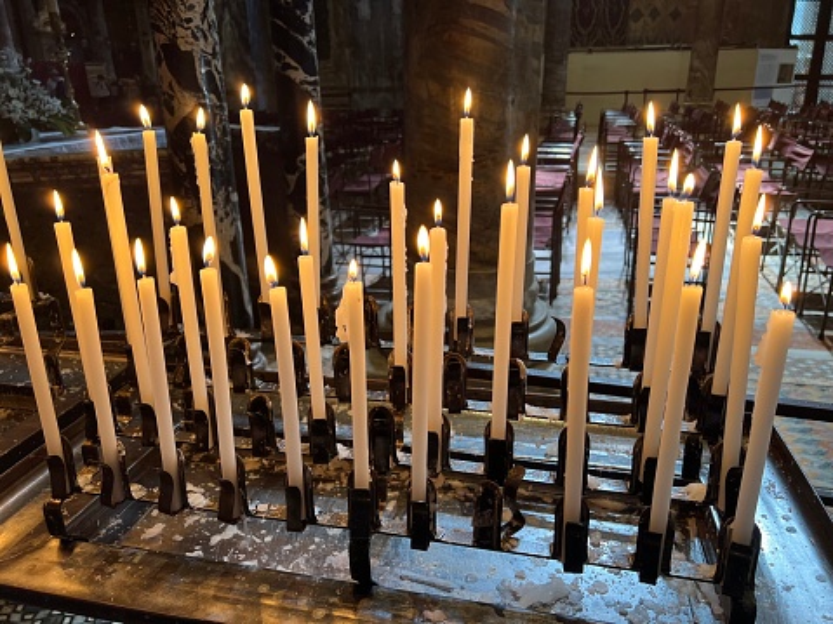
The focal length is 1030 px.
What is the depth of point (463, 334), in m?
1.05
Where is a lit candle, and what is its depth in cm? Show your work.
Location: (743, 348)
Edge pixels: (722, 508), (764, 195)
Size in the image = √((764 − 722)² + (508 − 195)²) = 316 px
True size ≈ 22.7 cm
Distance = focal length × true size ÷ size in the image = 1030 × 22.7 ÷ 316 = 74.0 cm
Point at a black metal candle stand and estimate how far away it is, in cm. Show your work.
Location: (571, 539)
Edge pixels: (562, 497), (573, 572)
Size in the image = √((573 − 562)² + (572 − 497)²) = 76 px
True size ≈ 5.4 cm
Distance = focal length × true size ÷ size in the image = 1030 × 5.4 ÷ 76 = 73.2 cm
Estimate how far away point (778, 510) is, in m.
0.90
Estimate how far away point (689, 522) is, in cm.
87.0
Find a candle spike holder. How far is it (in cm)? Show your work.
Location: (653, 550)
Edge pixels: (649, 508), (649, 583)
Size in the image = 583 − 508 = 75 px
True size ≈ 5.3 cm
Distance = focal length × true size ÷ size in the image = 1030 × 5.3 ÷ 75 = 72.8 cm
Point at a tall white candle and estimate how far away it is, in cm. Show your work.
Location: (677, 395)
Edge pixels: (656, 531), (701, 242)
Size in the image = √((701 − 656)² + (531 − 242)²) = 292 px
True size ≈ 20.1 cm
Distance = focal length × true size ÷ size in the image = 1030 × 20.1 ÷ 292 = 70.9 cm
